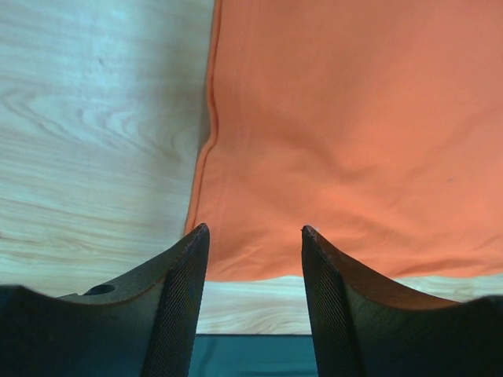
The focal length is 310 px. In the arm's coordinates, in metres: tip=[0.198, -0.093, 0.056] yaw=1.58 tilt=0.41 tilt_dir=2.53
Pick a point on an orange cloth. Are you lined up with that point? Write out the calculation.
Orange cloth: pixel (357, 109)
Where the gripper would land: (236, 184)
Error right in the picture ≈ 0.074 m
Error up in the picture ≈ 0.042 m
Picture right, in the arm's axes = (cos(yaw), sin(yaw)) = (cos(1.58), sin(1.58)) = (-0.009, 1.000)
Picture up, in the arm's axes = (-sin(yaw), cos(yaw)) = (-1.000, -0.009)
Move = error right * picture right + error up * picture up = 0.074 * (-0.009, 1.000) + 0.042 * (-1.000, -0.009) = (-0.043, 0.074) m
Target = tip + move = (0.198, -0.093) + (-0.043, 0.074) = (0.155, -0.019) m
Distance to move = sqrt((-0.043)^2 + 0.074^2) = 0.086 m
Lined up (within 0.02 m)? 0.086 >= 0.02, so no
